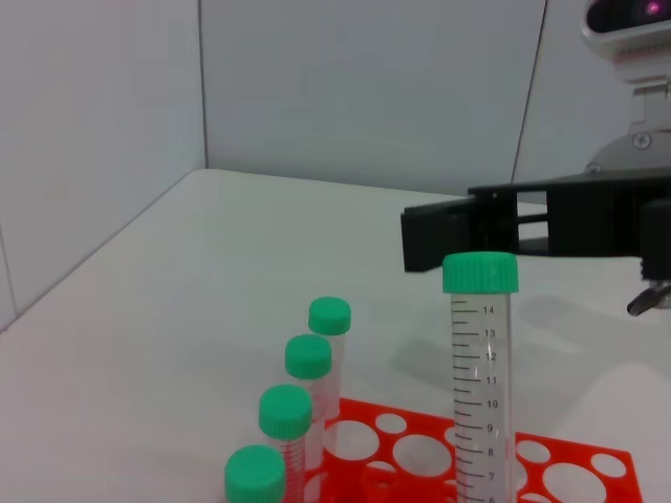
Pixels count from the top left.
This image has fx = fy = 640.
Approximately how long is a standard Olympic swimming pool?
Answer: A standard Olympic swimming pool is 50 metres long.
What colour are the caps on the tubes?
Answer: The caps on the tubes are green.
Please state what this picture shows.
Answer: The picture shows several clear tubes with green caps, a red rack with round holes, and black and grey robotic equipment on the right.
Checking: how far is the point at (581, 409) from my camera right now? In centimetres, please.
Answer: 43.5
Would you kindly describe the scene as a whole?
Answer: A red rack with round holes stands on a white surface, and a row of green-capped clear tubes is visible on its left side. Another green-capped tube with printed graduations stands upright towards the right, next to black parts of a robotic device. Plain, pale panels form the background.
